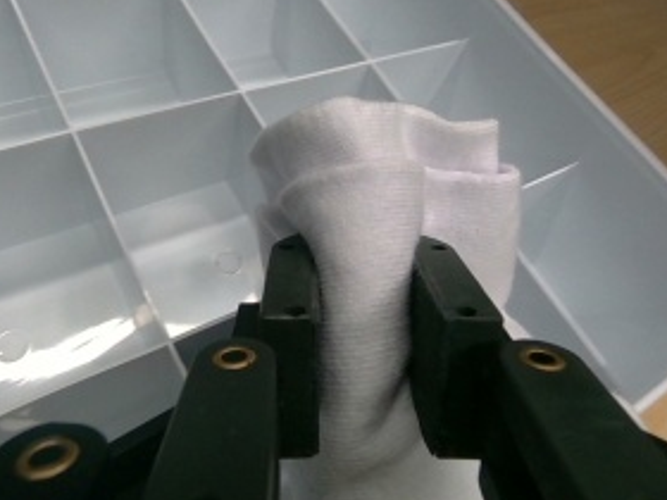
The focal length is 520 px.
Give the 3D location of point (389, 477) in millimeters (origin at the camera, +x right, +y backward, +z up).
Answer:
(11, -101, -44)

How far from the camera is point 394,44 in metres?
0.32

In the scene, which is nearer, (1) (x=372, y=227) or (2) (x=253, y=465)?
(2) (x=253, y=465)

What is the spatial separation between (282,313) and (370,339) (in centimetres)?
2.1

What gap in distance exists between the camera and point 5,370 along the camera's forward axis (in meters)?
0.21

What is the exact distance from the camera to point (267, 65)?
0.33m

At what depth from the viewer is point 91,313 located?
233mm

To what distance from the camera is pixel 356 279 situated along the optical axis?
0.311 feet

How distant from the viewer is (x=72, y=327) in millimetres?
227

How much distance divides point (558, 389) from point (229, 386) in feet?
0.14

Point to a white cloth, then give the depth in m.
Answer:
(375,201), 0.094 m

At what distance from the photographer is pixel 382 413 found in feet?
0.32

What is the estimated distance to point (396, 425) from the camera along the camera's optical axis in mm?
99

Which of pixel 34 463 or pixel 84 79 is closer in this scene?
pixel 34 463

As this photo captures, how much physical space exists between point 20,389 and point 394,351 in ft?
0.60

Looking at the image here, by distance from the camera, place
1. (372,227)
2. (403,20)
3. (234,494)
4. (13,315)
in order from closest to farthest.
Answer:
(234,494) → (372,227) → (13,315) → (403,20)

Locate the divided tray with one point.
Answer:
(625, 258)

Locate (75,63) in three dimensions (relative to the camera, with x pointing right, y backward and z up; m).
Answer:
(-0.137, -0.266, 0.099)

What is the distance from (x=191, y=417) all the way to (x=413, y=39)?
11.59 inches
